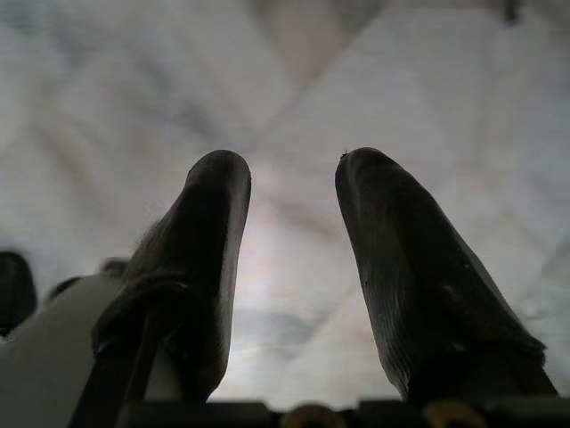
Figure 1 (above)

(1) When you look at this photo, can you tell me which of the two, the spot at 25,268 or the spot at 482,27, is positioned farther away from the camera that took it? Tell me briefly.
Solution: The spot at 482,27.
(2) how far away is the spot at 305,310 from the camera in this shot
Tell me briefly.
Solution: The spot at 305,310 sits about 64.7 centimeters away.
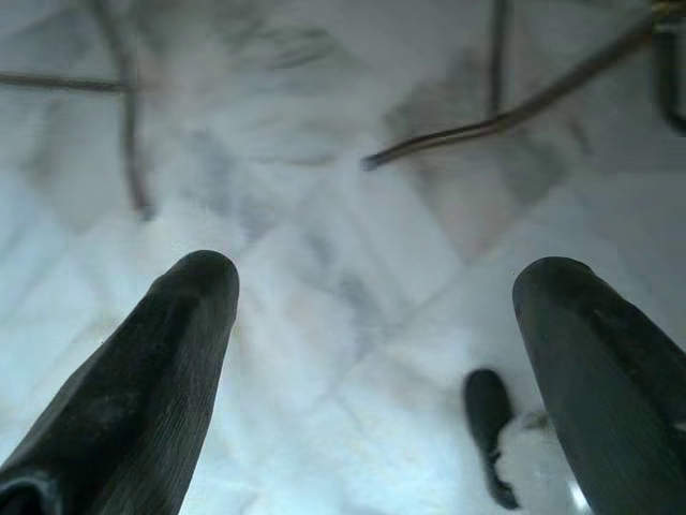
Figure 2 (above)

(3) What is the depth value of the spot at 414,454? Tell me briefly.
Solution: Approximately 65.4 centimeters.
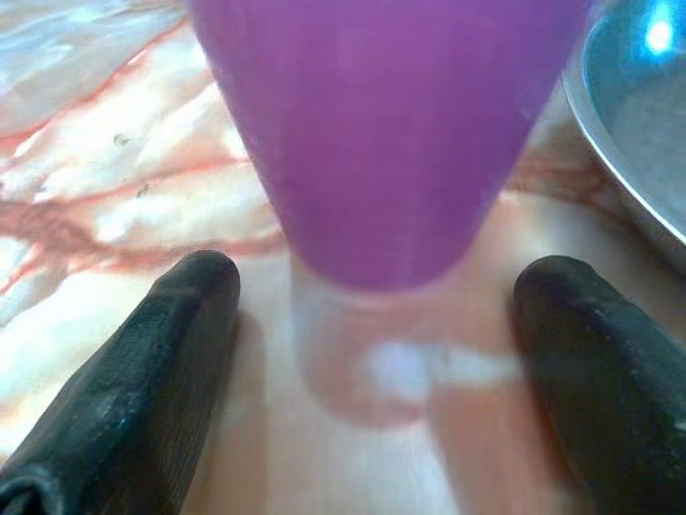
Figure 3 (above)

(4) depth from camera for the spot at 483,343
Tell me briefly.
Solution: Roughly 10.1 centimeters from the viewpoint.
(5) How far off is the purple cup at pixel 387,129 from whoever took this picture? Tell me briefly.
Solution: Close to 6.5 centimeters.
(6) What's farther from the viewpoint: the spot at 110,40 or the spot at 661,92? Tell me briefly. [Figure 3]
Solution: Probably the spot at 110,40.
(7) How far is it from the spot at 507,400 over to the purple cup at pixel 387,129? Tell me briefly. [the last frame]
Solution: Best guess: 6.3 centimeters.
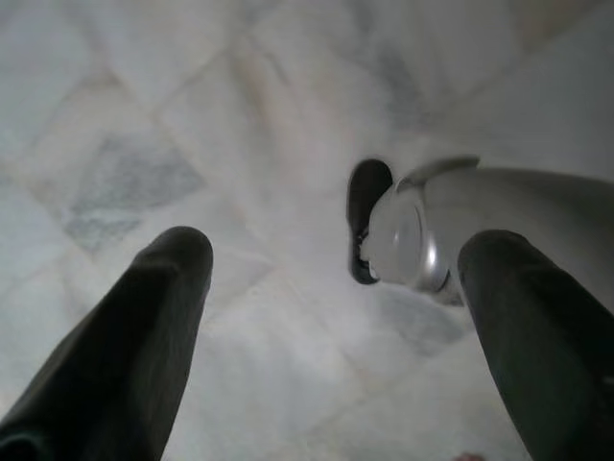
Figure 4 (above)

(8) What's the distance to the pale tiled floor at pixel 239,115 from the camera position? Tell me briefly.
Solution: Estimated at 60.0 centimeters.
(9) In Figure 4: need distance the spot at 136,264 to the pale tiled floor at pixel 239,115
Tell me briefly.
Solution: Roughly 55.6 centimeters in a straight line.
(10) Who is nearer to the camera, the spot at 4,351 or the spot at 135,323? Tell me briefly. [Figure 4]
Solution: Going with the spot at 135,323.
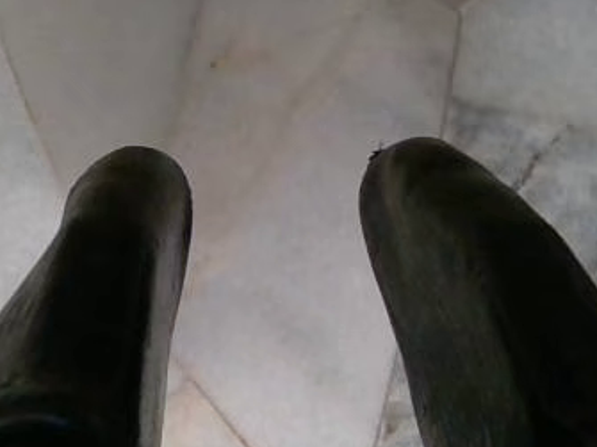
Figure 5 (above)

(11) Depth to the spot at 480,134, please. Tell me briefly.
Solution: The camera is 70.6 centimeters from the spot at 480,134.
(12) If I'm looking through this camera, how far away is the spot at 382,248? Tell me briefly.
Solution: It's about 9.6 centimeters away.
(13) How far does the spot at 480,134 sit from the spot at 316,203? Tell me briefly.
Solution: I get 17.2 centimeters.
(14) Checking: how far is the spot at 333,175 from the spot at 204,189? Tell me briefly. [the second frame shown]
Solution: I'd say 24.7 centimeters.
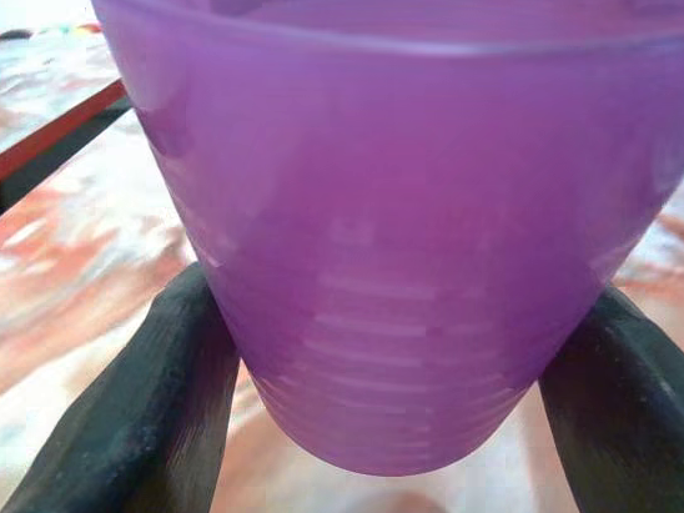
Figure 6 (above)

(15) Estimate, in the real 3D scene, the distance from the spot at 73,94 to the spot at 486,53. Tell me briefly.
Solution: I'd say 60.3 centimeters.
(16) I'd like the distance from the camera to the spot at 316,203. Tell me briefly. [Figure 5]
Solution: Maybe 66.2 centimeters.
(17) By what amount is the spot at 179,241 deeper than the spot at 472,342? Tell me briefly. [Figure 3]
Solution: The gap is 2.8 centimeters.
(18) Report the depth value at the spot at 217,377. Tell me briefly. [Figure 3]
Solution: Looks like 8.7 centimeters.
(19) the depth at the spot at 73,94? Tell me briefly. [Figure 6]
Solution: 54.3 centimeters, roughly.
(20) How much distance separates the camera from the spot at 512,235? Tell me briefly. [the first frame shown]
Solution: Roughly 76.1 centimeters.
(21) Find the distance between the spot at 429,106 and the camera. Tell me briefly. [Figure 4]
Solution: Somewhere near 58.5 centimeters.
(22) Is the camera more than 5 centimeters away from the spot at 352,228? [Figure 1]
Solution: yes
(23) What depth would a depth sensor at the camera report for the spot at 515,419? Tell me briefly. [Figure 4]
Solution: Maybe 7.6 centimeters.
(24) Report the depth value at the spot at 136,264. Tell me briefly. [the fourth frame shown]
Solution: 7.9 centimeters or so.
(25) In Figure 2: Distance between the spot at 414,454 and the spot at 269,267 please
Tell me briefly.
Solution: Estimated: 37.9 centimeters.
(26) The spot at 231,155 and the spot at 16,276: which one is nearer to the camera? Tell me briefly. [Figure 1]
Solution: I'd say the spot at 231,155.
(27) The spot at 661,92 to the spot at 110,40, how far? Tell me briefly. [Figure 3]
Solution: Straight line: 25.6 centimeters.
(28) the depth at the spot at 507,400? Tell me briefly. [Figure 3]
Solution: 9.2 centimeters or so.
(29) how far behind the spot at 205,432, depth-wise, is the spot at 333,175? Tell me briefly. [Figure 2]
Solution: Approximately 73.1 centimeters.
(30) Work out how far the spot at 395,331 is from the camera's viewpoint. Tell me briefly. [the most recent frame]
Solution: Estimated at 5.7 centimeters.
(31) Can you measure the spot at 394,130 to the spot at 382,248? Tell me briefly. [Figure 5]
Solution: About 60.0 centimeters apart.
